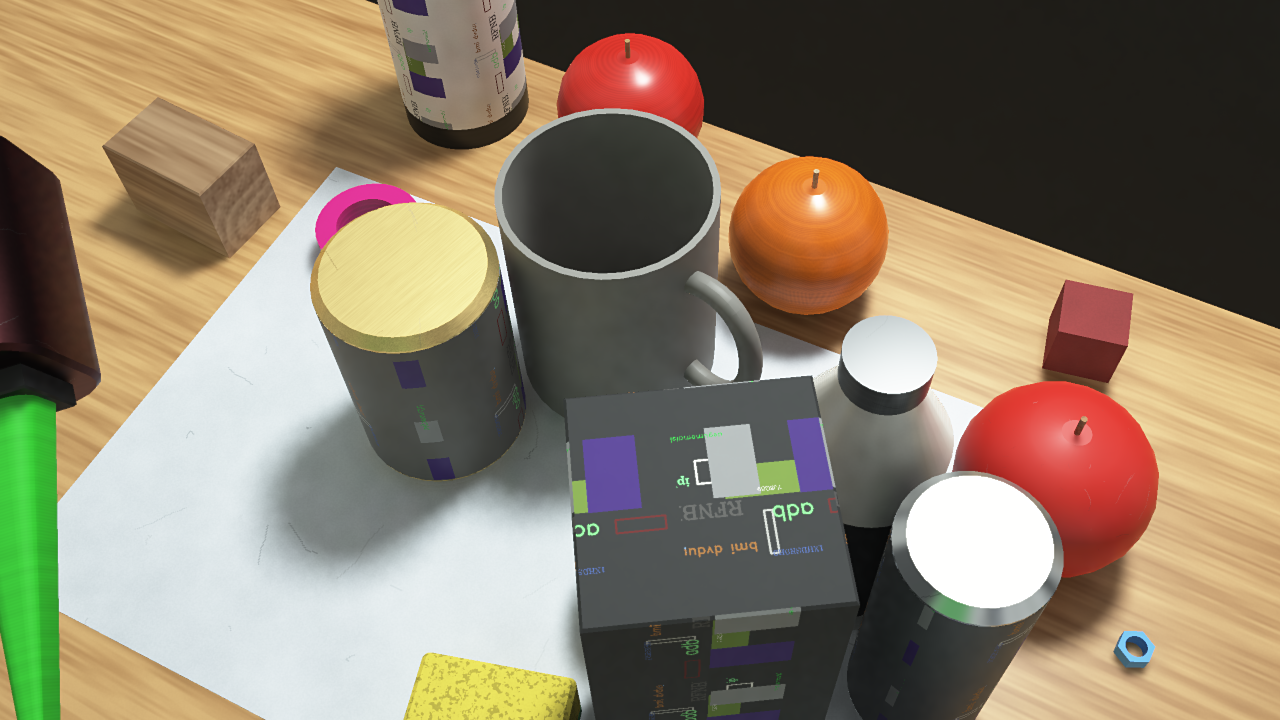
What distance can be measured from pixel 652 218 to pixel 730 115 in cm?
50.5

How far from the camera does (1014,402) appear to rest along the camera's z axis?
491mm

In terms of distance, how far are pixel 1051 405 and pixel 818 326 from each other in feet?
0.46

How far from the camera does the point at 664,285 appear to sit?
0.48 meters

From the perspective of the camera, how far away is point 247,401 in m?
0.58

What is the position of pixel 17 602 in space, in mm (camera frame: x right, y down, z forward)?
(-134, 52, 267)

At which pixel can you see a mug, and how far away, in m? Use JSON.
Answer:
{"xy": [617, 222], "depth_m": 0.578}

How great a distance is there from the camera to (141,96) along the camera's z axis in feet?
2.28

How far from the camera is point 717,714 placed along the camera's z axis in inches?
13.84

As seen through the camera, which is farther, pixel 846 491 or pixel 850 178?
pixel 850 178

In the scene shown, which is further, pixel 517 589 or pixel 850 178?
pixel 850 178

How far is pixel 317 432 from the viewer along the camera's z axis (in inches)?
22.37

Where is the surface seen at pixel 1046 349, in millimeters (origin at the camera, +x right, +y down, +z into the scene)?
(190, -5, 577)

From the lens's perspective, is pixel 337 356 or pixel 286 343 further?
pixel 286 343

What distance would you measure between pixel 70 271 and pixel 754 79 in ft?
2.52

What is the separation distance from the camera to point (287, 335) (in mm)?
599

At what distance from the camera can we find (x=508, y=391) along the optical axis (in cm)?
52.8

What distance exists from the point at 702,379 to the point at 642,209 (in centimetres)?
8.6
